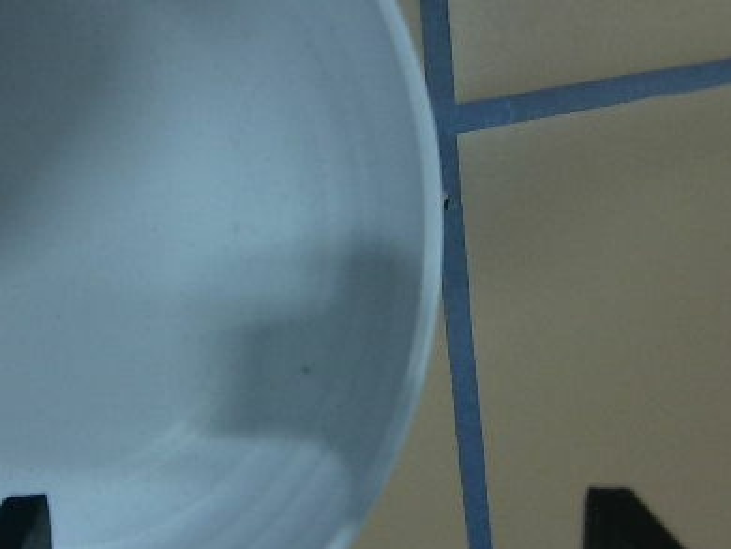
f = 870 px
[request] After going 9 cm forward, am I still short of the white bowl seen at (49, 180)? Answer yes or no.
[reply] No.
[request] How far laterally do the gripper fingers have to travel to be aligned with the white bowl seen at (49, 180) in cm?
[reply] 6.1 cm left.
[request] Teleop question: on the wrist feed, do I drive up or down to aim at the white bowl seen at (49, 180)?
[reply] Up.
